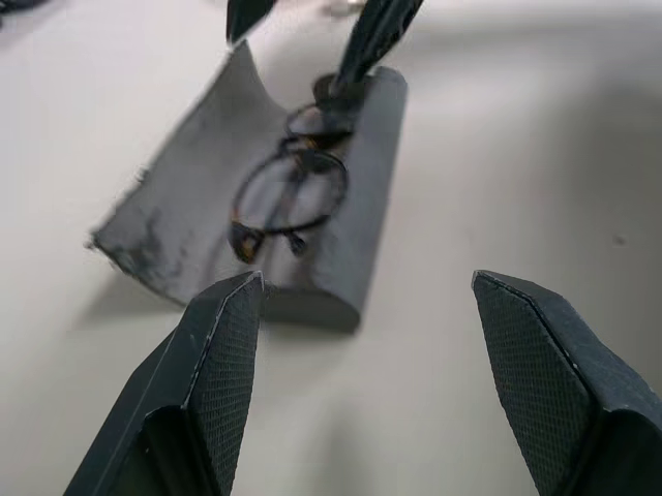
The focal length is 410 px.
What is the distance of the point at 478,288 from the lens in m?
0.102

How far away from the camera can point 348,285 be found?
0.502 ft

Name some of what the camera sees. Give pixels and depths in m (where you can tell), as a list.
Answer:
- glasses [293,196]
- case [208,212]: 0.208 m

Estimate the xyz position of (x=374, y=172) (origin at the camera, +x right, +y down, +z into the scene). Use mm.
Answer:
(21, -38, 198)

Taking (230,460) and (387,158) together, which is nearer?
(230,460)

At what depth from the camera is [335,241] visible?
0.525 feet

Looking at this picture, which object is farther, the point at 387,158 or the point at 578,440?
the point at 387,158

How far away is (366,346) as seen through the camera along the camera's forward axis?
0.514 ft

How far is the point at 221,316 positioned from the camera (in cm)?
7.5

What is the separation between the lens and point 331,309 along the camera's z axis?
0.154 meters

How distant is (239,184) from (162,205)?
0.166 feet

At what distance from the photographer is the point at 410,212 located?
0.197 m

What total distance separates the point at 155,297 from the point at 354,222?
0.097 m

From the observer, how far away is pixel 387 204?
20.1cm

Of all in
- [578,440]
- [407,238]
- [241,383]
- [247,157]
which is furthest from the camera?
[247,157]

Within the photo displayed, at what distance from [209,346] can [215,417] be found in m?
0.012

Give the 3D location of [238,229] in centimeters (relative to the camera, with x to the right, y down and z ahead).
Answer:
(-4.5, -1.0, 20.1)
